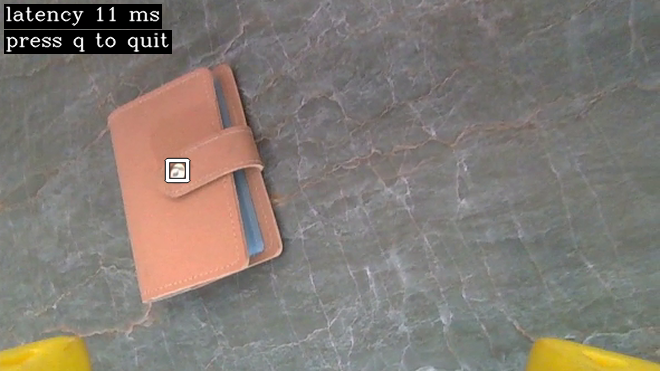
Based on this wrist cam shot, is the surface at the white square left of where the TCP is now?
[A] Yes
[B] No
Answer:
A
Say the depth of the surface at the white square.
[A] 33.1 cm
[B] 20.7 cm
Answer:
B
